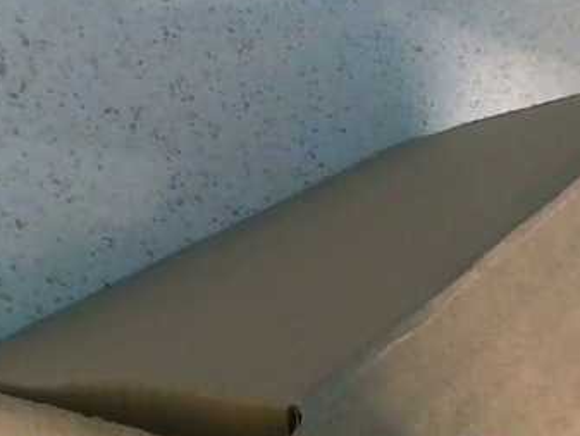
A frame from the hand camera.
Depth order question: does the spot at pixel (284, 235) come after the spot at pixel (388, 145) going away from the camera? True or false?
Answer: false
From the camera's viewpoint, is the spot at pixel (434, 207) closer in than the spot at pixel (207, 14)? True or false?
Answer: true
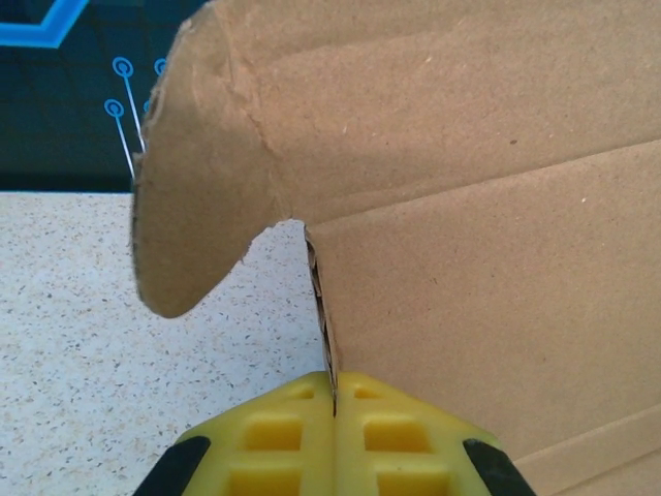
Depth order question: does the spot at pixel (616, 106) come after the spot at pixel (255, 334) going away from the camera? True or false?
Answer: false
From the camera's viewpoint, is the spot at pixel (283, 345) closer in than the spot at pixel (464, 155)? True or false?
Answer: false
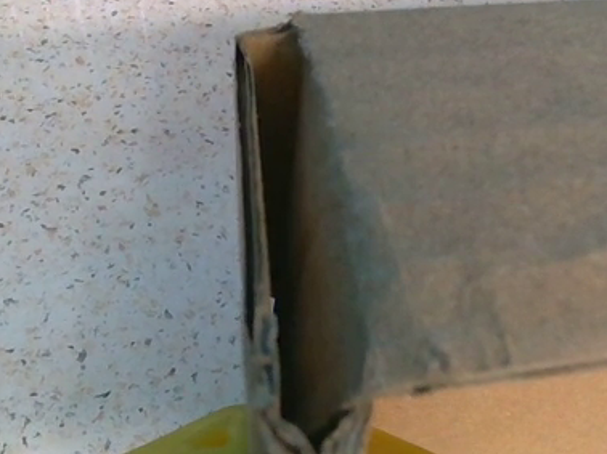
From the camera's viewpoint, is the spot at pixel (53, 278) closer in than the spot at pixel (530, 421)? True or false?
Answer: false
